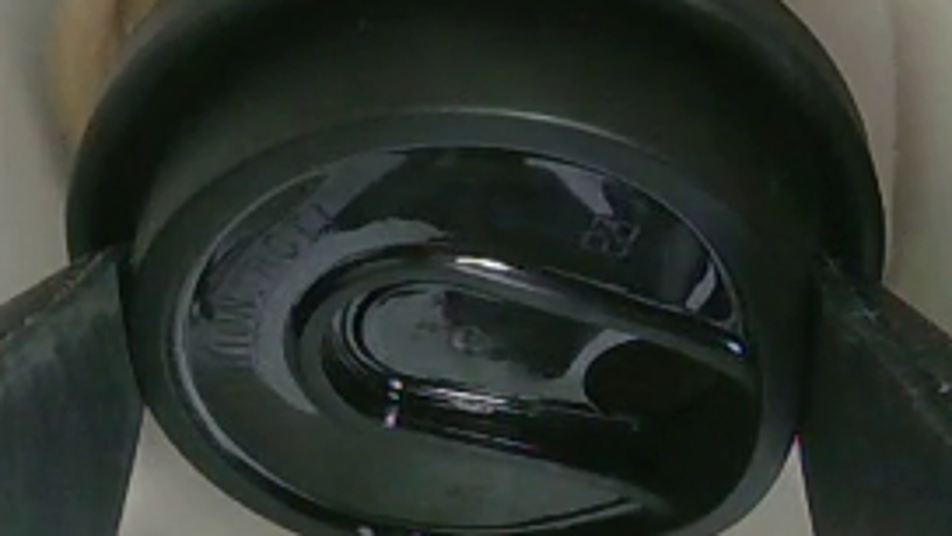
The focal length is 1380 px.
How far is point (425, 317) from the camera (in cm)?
13.9
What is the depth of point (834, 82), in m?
0.135
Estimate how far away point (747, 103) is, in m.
0.131
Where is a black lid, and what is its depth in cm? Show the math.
Pixel: (474, 176)
Edges: (125, 59), (803, 386)
Span in the image = sqrt((803 - 125)^2 + (386 - 59)^2) = 753 px
Physical span: about 7.3 cm
Distance = focal length * physical span / span in the image = 1380 * 7.3 / 753 = 13.4 cm
